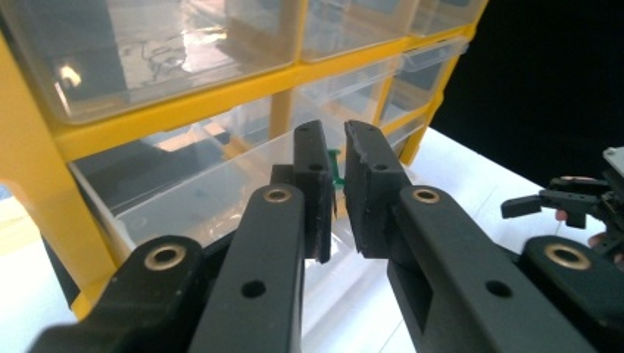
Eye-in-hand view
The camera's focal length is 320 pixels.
Measured from the camera, the surface at x=231, y=266 is 57 millimeters away.
The depth offset of the surface at x=484, y=133 relative to the surface at x=402, y=52 is 605 millimeters.
Of the two, the surface at x=330, y=96 and the surface at x=305, y=162, the one nearest the camera is the surface at x=305, y=162.
The distance from the camera to the surface at x=534, y=27 is 720 millimeters.
The depth of the surface at x=417, y=133 is 420 millimeters.
